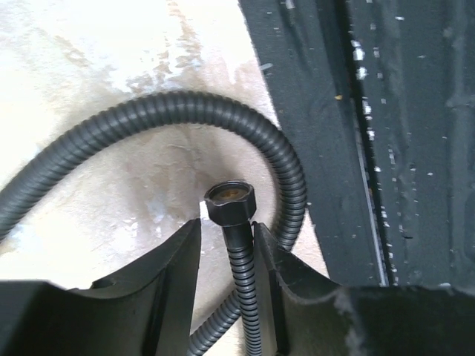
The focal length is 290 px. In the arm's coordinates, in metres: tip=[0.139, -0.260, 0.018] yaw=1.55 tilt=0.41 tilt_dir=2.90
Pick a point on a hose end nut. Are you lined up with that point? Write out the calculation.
Hose end nut: pixel (230, 200)
Spot straight below the gripper: (226, 228)
Error right in the image: about 0.002 m
Error up in the image: about 0.021 m
Image right, in the arm's axes = (cos(yaw), sin(yaw)) = (cos(1.55), sin(1.55)) = (0.021, 1.000)
Image up, in the arm's axes = (-sin(yaw), cos(yaw)) = (-1.000, 0.021)
Move = error right * image right + error up * image up = 0.002 * (0.021, 1.000) + 0.021 * (-1.000, 0.021) = (-0.021, 0.002) m
New position = tip + move = (0.139, -0.260) + (-0.021, 0.002) = (0.118, -0.258) m
Distance to move = sqrt((-0.021)^2 + 0.002^2) = 0.021 m
Lined up (within 0.02 m)? 0.021 >= 0.02, so no
